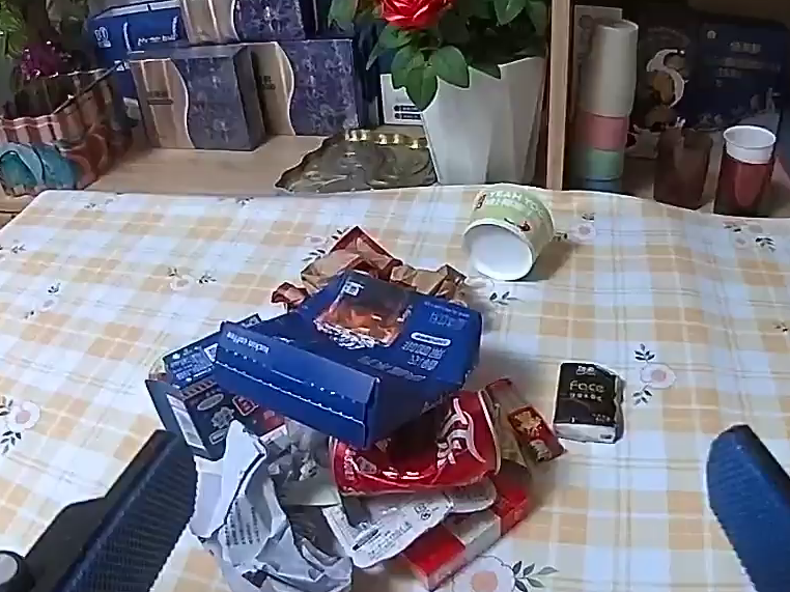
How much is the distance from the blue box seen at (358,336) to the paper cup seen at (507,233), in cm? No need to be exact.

21 cm

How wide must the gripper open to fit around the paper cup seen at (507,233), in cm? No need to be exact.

8 cm

